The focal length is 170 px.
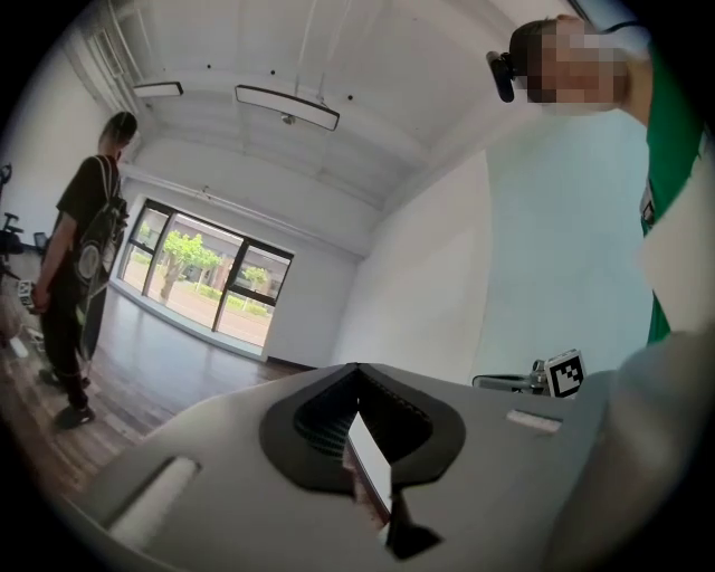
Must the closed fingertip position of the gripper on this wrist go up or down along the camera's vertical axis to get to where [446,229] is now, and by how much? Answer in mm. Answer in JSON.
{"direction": "up", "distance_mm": 424}

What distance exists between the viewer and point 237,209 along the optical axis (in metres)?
1.996

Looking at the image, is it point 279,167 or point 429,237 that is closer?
point 429,237

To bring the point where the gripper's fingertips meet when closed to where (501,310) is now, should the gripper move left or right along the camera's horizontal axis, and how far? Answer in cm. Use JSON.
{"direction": "right", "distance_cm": 61.9}

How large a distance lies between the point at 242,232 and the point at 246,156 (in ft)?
4.456

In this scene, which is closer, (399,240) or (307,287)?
(399,240)

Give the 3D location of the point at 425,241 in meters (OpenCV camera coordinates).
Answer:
(0.557, -0.321, 1.300)

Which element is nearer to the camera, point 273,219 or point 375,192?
point 273,219

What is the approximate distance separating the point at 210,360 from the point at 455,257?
2672 mm

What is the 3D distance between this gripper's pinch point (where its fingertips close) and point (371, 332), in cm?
157.2

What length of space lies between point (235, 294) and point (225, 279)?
288 mm

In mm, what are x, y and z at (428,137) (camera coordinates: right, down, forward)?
(882, -1768, 1608)

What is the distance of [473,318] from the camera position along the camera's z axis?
28.16 inches

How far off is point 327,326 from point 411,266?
66.01 inches

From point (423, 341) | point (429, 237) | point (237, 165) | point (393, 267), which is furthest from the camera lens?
point (237, 165)

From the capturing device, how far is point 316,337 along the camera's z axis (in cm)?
244.4

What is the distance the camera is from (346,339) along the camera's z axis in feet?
6.954

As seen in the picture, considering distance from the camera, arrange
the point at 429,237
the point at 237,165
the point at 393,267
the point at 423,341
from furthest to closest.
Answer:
the point at 237,165 > the point at 393,267 > the point at 429,237 > the point at 423,341

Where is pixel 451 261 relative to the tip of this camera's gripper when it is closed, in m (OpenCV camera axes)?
(0.586, -0.173, 0.857)

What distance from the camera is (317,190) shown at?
2533 mm

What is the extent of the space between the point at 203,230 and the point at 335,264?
232.4 centimetres

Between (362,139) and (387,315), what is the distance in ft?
7.307

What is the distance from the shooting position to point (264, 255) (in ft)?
8.154

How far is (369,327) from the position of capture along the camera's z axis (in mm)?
1678

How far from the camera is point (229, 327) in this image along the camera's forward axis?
223.2 centimetres

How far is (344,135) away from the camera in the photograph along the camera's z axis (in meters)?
1.831

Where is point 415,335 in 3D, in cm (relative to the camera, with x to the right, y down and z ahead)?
(38.6, 36.4, 105.5)
